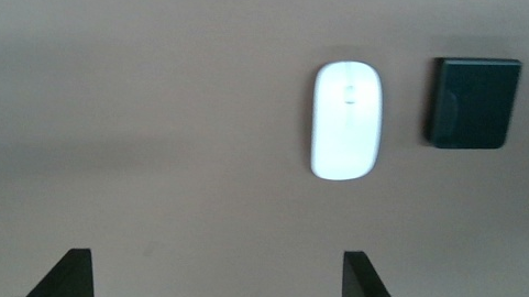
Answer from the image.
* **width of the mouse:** 6 cm
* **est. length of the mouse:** 11 cm
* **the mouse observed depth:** 37 cm
